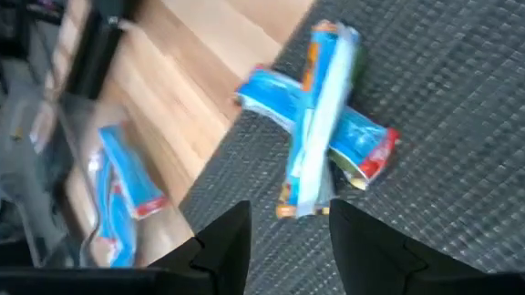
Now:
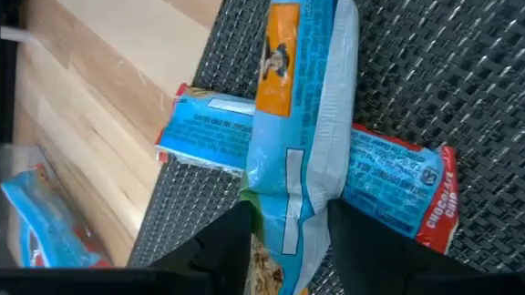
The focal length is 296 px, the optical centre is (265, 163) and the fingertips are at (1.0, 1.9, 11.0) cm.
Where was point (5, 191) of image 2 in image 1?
[100, 135]
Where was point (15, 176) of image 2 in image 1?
[107, 126]
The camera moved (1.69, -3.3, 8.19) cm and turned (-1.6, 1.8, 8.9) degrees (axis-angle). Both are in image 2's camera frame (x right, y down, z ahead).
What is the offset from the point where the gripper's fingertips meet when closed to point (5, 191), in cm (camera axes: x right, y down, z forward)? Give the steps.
Same point in image 1: (100, 135)
Lens distortion: small
Corrected for the turn = (100, 135) rotated by (1.6, -1.8, -8.9) degrees = (84, 153)
Disparity in x = 84 - 5 = 79 px
Pixels from centre = 84 - 265 = -181 px
Depth = (focal length · move right - pixels from centre · move ahead) / disparity = (296 · 1.69 - (-181) · 8.19) / 79 = (500.24 - (-1482.39)) / 79 = 1982.63 / 79 = 25.1 cm
Right of the camera ≈ -22.3 cm
Down from the camera ≈ 2.4 cm
Offset = (right, down, depth) - fingertips = (-22.3, 2.4, 25.1) - (1.0, 1.9, 11.0) = (-23.3, 0.5, 14.1) cm
Is that point where the fingertips would close? no
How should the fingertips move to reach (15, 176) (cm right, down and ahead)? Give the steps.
Same point in image 1: (107, 126)
Lens distortion: small
Corrected for the turn = (107, 126) rotated by (1.6, -1.8, -8.9) degrees = (90, 143)
Disparity in x = 90 - 15 = 75 px
Pixels from centre = 90 - 265 = -175 px
Depth = (focal length · move right - pixels from centre · move ahead) / disparity = (296 · 1.69 - (-175) · 8.19) / 75 = (500.24 - (-1433.25)) / 75 = 1933.49 / 75 = 25.8 cm
Right of the camera ≈ -22.1 cm
Down from the camera ≈ 1.1 cm
Offset = (right, down, depth) - fingertips = (-22.1, 1.1, 25.8) - (1.0, 1.9, 11.0) = (-23.1, -0.8, 14.8) cm
Is that point where the fingertips would close? no
